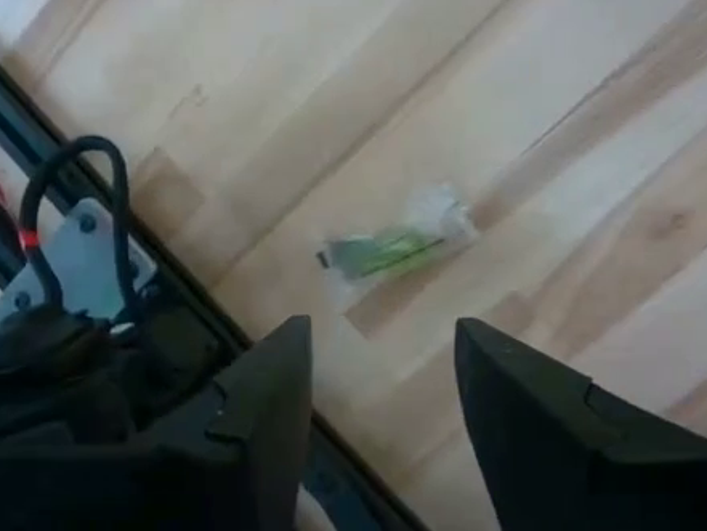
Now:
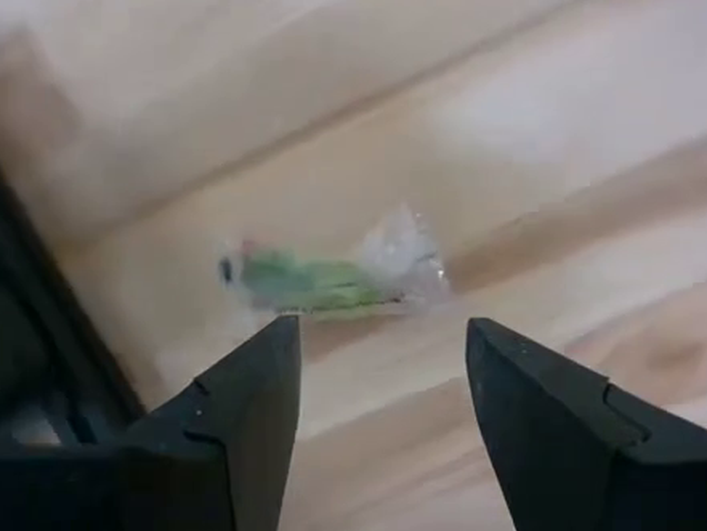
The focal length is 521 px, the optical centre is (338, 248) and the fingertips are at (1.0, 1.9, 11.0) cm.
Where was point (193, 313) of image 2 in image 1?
[308, 297]
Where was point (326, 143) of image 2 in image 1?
[362, 151]
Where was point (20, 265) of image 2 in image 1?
[189, 294]
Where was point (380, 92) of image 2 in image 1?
[394, 103]
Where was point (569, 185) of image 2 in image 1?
[541, 125]
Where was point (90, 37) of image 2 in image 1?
[195, 140]
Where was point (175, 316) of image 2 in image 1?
[297, 303]
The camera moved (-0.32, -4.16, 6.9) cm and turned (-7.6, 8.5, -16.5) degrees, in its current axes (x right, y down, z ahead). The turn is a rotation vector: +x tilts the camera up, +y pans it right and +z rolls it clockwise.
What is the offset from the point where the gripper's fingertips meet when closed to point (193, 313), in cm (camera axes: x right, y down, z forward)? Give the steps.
In image 1: (308, 297)
Lens distortion: small
Without the rotation = (308, 297) rotated by (7.6, -8.5, 16.5) degrees = (227, 207)
Parallax in y = 207 - 313 = -106 px
Pixels from centre = 207 - 248 = -41 px
Depth = (focal length × move down - pixels from centre × move ahead) / parallax = (521 × (-4.16) - (-41) × 6.9) / (-106) = (-2167.36 - (-282.9)) / (-106) = -1884.46 / (-106) = 17.8 cm
Right of the camera = (x - centre x) × depth / focal length = (193 - 338) × 17.8 / 521 = -5.0 cm
Down from the camera = (y - centre y) × depth / focal length = (313 - 248) × 17.8 / 521 = 2.2 cm
Offset = (right, down, depth) - fingertips = (-5.0, 2.2, 17.8) - (1.0, 1.9, 11.0) = (-6.0, 0.3, 6.8) cm
Between the fingers? no
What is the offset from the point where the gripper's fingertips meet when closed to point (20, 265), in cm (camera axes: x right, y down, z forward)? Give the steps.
In image 1: (189, 294)
Lens distortion: small
Without the rotation = (189, 294) rotated by (7.6, -8.5, 16.5) degrees = (104, 168)
Parallax in y = 168 - 265 = -97 px
Pixels from centre = 168 - 248 = -80 px
Depth = (focal length × move down - pixels from centre × move ahead) / parallax = (521 × (-4.16) - (-80) × 6.9) / (-97) = (-2167.36 - (-552)) / (-97) = -1615.36 / (-97) = 16.7 cm
Right of the camera = (x - centre x) × depth / focal length = (20 - 338) × 16.7 / 521 = -10.2 cm
Down from the camera = (y - centre y) × depth / focal length = (265 - 248) × 16.7 / 521 = 0.5 cm
Offset = (right, down, depth) - fingertips = (-10.2, 0.5, 16.7) - (1.0, 1.9, 11.0) = (-11.2, -1.4, 5.7) cm
Between the fingers? no
